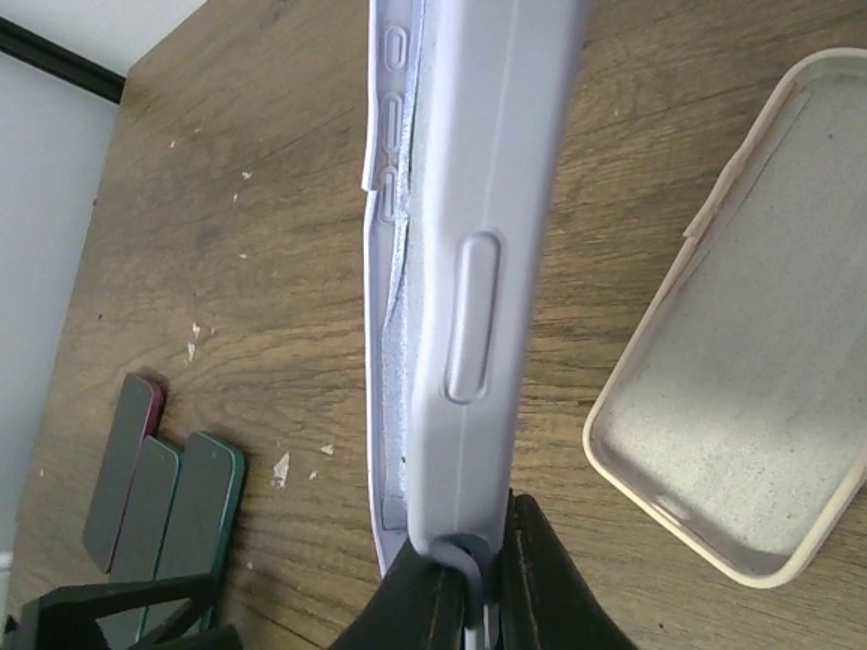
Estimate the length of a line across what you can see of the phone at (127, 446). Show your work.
True size ≈ 14.9 cm
Endpoints: (94, 563), (146, 380)
Apparent size = sqrt((146 - 94)^2 + (563 - 380)^2) = 190 px
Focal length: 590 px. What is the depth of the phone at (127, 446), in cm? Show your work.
Depth = focal length * true size / apparent size = 590 * 14.9 / 190 = 46.3 cm
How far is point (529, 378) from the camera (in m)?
0.235
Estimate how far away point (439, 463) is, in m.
0.064
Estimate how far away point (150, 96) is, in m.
0.660
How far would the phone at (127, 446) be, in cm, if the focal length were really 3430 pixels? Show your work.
Depth = focal length * true size / apparent size = 3430 * 14.9 / 190 = 269.0 cm
